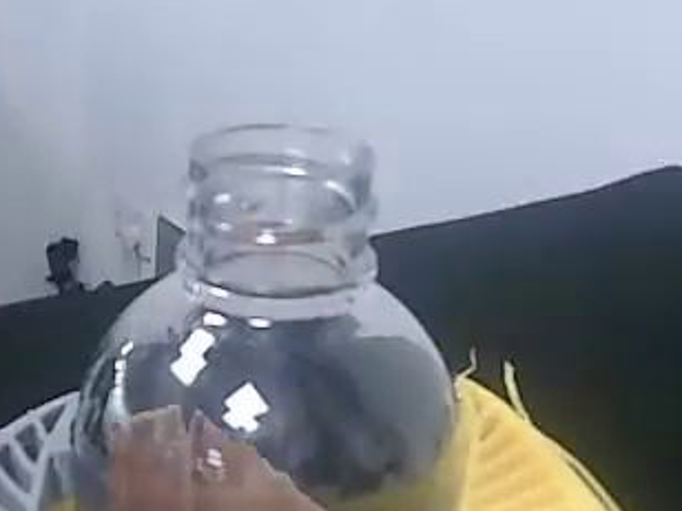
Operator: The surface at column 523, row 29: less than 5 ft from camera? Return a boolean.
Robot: True
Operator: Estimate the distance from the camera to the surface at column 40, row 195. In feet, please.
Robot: Around 5.4 ft.
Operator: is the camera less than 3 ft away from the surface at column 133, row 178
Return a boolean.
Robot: False
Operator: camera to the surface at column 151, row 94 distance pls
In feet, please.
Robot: Around 4.6 ft.
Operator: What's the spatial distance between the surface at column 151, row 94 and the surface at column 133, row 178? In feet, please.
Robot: Around 0.5 ft.
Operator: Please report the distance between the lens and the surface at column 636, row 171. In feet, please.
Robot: Around 2.6 ft.
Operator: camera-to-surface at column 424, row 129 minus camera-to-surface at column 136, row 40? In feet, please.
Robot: Around -1.4 ft.
